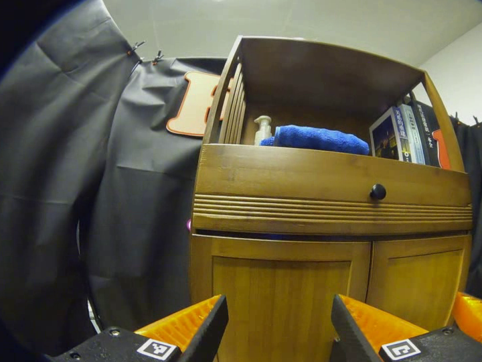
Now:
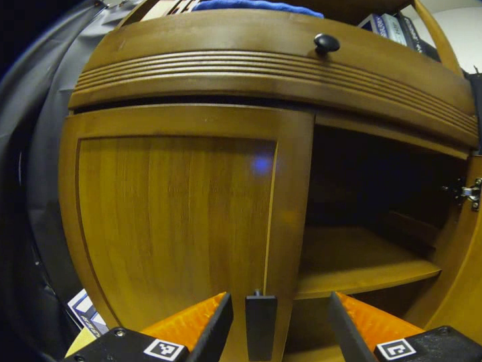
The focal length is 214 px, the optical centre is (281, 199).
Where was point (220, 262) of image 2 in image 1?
[314, 330]
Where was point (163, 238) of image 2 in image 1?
[279, 320]
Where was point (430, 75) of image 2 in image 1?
[439, 186]
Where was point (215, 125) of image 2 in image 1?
[318, 254]
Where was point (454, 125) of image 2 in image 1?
[453, 220]
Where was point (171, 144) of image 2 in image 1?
[290, 266]
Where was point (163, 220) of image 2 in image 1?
[281, 309]
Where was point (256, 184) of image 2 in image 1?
[339, 285]
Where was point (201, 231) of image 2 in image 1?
[305, 314]
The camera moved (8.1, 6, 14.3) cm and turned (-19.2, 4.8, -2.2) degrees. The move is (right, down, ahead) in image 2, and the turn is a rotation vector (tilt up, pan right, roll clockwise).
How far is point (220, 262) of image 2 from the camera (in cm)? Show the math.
Match in image 1: (314, 330)
Lens distortion: too large to triangulate
Depth by eye ≈ 20.1 cm
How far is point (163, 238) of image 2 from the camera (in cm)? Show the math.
Match in image 1: (279, 320)
Lens distortion: too large to triangulate
Depth by eye ≈ 18.3 cm
